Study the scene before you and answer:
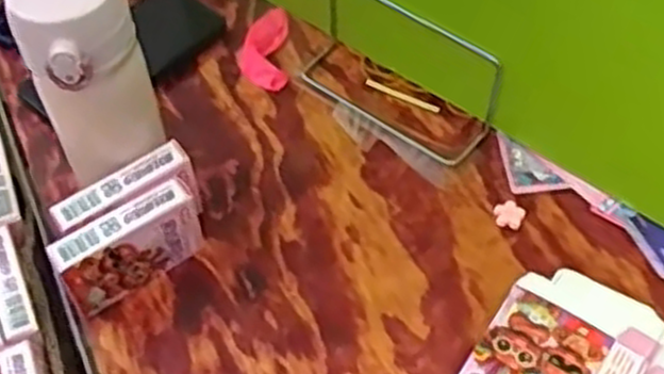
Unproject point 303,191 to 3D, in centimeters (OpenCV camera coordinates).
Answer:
(-2.1, 0.3, 59.6)

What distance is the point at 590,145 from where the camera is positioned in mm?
729

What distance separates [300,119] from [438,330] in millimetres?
197

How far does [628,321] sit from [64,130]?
0.362 meters

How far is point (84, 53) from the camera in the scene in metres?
0.446

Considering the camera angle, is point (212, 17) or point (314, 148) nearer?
point (314, 148)

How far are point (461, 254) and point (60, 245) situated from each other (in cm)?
26.2

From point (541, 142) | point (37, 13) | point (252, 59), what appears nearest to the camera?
point (37, 13)

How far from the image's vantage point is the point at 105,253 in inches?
19.74

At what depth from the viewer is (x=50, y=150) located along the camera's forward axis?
2.030ft

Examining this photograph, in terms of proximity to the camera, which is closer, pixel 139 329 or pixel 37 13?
pixel 37 13

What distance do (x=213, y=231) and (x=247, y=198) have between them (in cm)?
3.6

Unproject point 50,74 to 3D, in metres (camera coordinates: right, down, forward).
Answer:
(-0.158, -0.063, 0.451)

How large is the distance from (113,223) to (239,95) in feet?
0.578

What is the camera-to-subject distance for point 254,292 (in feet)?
1.799

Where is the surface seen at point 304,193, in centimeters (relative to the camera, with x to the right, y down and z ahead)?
(-2.0, 0.4, 59.5)

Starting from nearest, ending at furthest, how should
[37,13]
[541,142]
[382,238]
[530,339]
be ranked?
1. [37,13]
2. [530,339]
3. [382,238]
4. [541,142]

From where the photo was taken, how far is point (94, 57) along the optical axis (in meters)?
0.456

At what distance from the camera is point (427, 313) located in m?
0.537

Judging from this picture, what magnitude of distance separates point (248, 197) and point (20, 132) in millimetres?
191

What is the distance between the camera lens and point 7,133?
62.5 centimetres

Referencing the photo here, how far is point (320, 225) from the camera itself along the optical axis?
58.0 cm
